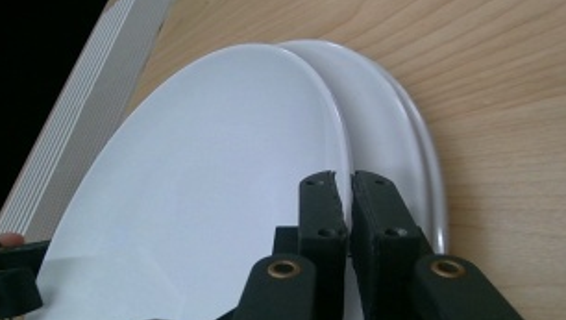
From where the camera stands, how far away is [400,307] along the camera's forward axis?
0.072 m

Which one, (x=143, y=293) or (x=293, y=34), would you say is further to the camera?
(x=293, y=34)

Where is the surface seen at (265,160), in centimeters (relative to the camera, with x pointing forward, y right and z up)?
(16.9, -0.7, 0.0)

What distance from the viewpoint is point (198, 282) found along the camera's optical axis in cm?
17.0

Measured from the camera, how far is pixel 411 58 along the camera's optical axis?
16.2 cm

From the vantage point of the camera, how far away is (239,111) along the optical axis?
18.6 centimetres

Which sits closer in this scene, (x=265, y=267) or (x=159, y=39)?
(x=265, y=267)

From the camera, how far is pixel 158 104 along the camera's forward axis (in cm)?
22.2

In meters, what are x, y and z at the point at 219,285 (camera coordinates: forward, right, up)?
(0.161, -0.025, -0.050)

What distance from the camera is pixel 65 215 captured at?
0.233m

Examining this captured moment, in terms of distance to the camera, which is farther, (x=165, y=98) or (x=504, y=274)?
(x=165, y=98)

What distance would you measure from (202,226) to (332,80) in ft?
0.288

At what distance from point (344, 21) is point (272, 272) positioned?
168 millimetres

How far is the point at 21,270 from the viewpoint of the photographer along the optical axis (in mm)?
205

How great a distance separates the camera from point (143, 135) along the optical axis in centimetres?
22.9

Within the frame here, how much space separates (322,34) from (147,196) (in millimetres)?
127

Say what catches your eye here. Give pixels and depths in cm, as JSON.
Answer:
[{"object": "top plate", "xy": [198, 202], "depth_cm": 19.2}]

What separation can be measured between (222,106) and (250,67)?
2.8cm
